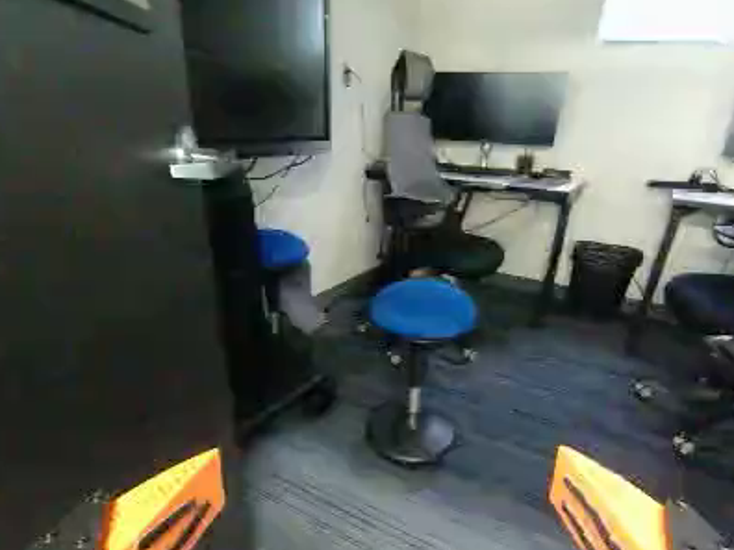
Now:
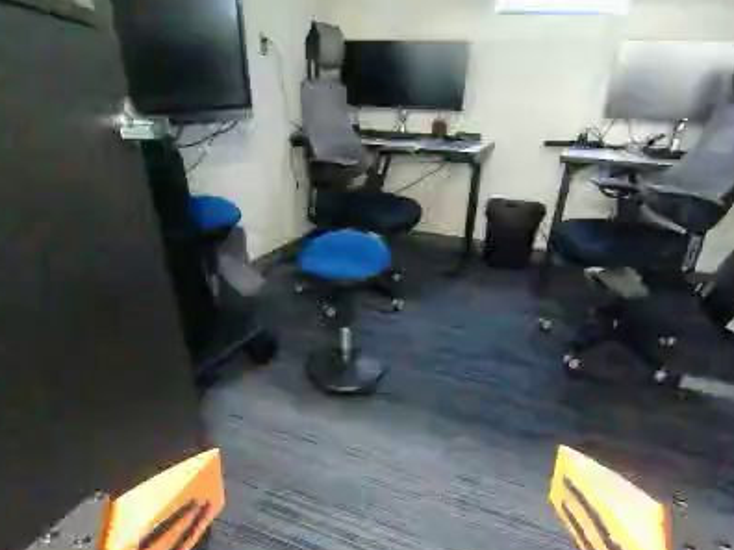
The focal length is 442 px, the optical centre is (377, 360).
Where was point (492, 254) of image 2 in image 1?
[576, 302]
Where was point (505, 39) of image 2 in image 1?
[608, 71]
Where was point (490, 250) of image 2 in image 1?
[573, 298]
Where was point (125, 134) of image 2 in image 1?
[174, 172]
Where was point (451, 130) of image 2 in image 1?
[538, 166]
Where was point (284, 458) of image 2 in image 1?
[333, 543]
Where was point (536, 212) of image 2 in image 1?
[631, 258]
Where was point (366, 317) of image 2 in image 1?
[434, 369]
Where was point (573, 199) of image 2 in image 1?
[681, 247]
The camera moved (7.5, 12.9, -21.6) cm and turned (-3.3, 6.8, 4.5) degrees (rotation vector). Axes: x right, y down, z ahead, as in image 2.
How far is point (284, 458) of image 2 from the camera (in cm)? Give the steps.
In image 1: (333, 543)
Lens distortion: small
Corrected for the turn = (333, 543) rotated by (3.3, -6.8, -4.5) degrees = (294, 522)
Parallax in y = 522 - 458 = 64 px
Pixels from centre = 522 - 360 = 162 px
Depth = (focal length * move down - pixels from centre * move ahead) / parallax = (442 * 12.9 - 162 * (-21.6)) / 64 = (5701.8 - (-3499.2)) / 64 = 9201 / 64 = 143.8 cm
